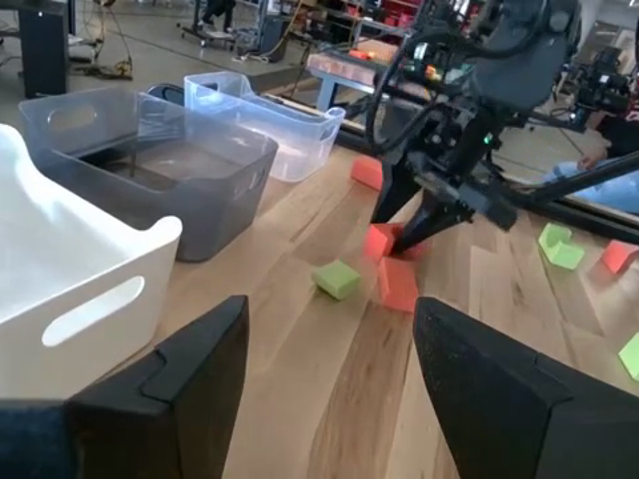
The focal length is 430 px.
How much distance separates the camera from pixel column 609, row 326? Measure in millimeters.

Approx. 444 mm.

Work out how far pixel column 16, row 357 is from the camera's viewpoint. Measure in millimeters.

Approx. 174 mm.

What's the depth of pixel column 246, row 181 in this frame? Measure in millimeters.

Approx. 365 mm.

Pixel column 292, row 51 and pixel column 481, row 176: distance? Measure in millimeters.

Approx. 4110 mm.

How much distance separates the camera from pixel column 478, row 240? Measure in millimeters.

Approx. 548 mm.

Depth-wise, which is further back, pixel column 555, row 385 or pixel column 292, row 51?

Pixel column 292, row 51.

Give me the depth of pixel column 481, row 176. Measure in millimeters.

Approx. 423 mm.

